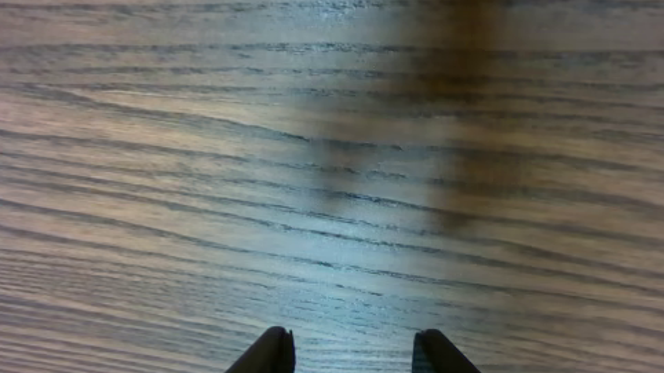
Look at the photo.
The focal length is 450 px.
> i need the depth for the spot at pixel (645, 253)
Roughly 4.1 inches.
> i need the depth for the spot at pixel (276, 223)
Roughly 4.6 inches.
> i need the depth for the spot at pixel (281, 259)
Roughly 4.9 inches.
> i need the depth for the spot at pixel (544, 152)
Roughly 3.8 inches.
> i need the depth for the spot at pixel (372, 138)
Roughly 4.0 inches.
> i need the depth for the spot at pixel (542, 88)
Roughly 3.6 inches.
